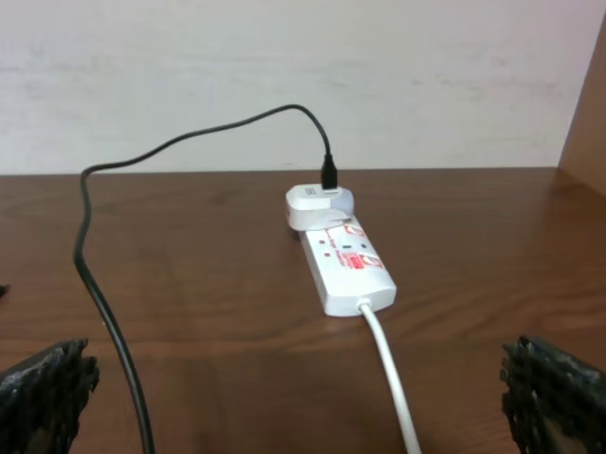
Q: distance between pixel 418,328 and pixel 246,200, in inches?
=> roughly 10.8 inches
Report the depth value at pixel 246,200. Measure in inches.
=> roughly 21.0 inches
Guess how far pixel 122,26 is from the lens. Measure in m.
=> roughly 0.501 meters
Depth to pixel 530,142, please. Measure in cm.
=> roughly 68.6 centimeters
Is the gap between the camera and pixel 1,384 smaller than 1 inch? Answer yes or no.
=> no
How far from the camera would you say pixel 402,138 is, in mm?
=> roughly 643 millimeters
